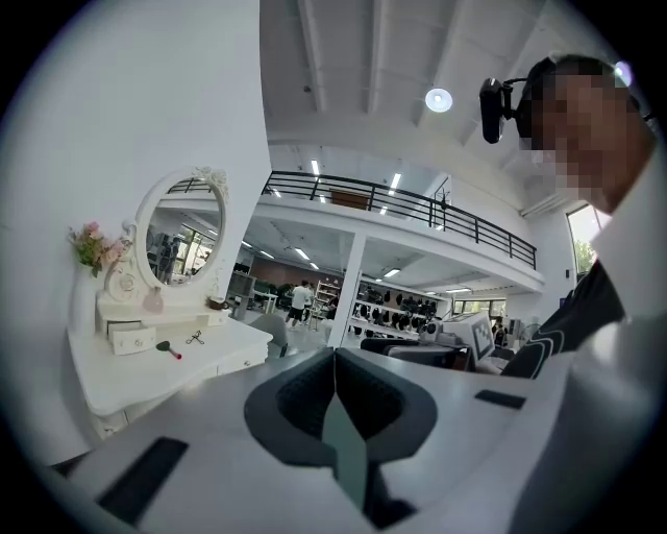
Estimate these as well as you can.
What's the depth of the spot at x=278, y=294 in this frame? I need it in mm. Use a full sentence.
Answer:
In camera coordinates, the spot at x=278, y=294 has a depth of 5211 millimetres.
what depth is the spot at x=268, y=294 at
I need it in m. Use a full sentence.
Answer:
From where the picture was taken, the spot at x=268, y=294 is about 5.168 metres away.
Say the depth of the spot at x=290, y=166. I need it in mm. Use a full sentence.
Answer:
From the lens, the spot at x=290, y=166 is about 4571 millimetres away.
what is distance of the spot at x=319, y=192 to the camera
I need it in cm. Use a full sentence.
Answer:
The spot at x=319, y=192 is at a depth of 336.4 centimetres.
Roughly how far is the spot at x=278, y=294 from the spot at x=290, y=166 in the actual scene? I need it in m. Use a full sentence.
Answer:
The 3D distance between the spot at x=278, y=294 and the spot at x=290, y=166 comes to 4.356 metres.
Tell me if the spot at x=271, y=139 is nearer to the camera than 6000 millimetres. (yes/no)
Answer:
yes
